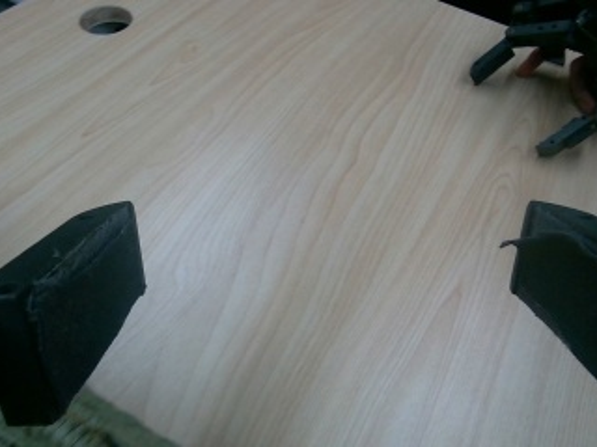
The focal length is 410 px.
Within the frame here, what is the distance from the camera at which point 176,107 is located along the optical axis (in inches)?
13.26

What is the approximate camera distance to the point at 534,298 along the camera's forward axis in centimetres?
8.6

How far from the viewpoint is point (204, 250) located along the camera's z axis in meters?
0.268

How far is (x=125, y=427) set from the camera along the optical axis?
207 mm

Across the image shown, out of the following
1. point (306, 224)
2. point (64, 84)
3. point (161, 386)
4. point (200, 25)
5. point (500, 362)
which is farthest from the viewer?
point (200, 25)

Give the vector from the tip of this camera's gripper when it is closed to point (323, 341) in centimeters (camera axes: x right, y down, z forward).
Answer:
(0.5, 6.4, 12.9)

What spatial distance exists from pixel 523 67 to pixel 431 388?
1.087ft

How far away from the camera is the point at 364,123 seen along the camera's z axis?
34.5cm

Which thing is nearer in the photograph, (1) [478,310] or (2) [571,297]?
(2) [571,297]

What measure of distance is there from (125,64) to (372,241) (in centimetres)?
27.1

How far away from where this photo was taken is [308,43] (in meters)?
0.403

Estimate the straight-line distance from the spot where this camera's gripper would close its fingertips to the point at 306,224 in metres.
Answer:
0.173

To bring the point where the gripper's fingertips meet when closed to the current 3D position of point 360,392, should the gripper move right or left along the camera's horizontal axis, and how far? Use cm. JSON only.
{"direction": "right", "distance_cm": 2.5}

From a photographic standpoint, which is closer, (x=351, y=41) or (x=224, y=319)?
(x=224, y=319)

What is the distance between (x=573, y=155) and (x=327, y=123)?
0.213 meters

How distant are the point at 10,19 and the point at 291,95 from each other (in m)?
0.285

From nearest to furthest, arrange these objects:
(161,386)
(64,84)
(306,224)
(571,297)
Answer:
(571,297), (161,386), (306,224), (64,84)

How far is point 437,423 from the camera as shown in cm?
22.2

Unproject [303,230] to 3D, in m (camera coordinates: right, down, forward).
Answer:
(0.003, 0.005, 0.282)

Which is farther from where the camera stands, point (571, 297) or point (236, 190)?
point (236, 190)

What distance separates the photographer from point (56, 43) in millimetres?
369

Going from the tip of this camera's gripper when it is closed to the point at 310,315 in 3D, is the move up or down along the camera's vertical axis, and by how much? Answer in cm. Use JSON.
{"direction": "down", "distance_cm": 5.1}

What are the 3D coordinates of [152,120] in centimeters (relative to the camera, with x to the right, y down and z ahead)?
(-11.9, -8.4, 32.7)

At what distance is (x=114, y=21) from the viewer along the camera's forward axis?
1.327 feet

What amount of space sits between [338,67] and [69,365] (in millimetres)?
370

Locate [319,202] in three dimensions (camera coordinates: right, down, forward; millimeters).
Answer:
(16, -16, 297)

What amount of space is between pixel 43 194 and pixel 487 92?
388 millimetres
